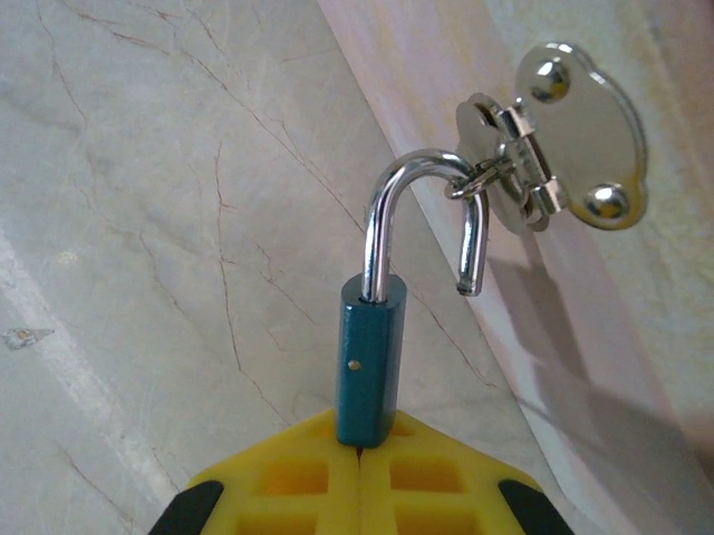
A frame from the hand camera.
Say the depth of the padlock at (366,357). Tell me briefly.
Answer: About 6.9cm.
How far away from the viewer does the point at (128,394) sit? Answer in a sentence.
Answer: It's about 11.6cm away.
I'm wondering how far the point at (169,489) is from the padlock at (366,357). Tell me briefly.
Answer: Just about 8.6cm.
How far back from the lens is the point at (440,515)? Answer in a sentence.
Answer: I'd estimate 5.9cm.
If you stretched a string from the point at (128,394) straight to the point at (158,346), how long would it be? Tell me briefly.
Answer: Estimated: 1.5cm.
Is the point at (388,307) more in the foreground than the point at (158,346)?
Answer: Yes.
how far away is the point at (454,225) from the point at (388,307)
Answer in a sentence.
Answer: I'd say 5.0cm.
Range to the point at (454,225)? Tell me briefly.
Answer: About 11.0cm.
